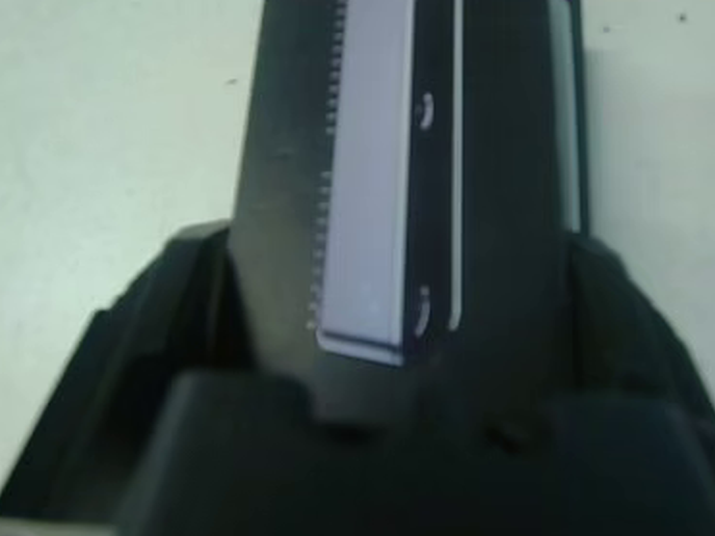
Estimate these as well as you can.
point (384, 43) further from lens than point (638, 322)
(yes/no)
yes
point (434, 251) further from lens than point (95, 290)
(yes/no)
no
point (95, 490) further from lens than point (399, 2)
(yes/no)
no
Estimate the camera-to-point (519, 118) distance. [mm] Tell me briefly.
Along the camera's viewing axis, point (519, 118) is 103 mm out.
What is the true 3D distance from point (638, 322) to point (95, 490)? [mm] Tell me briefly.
The straight-line distance between point (638, 322) and point (95, 490) is 74 mm.
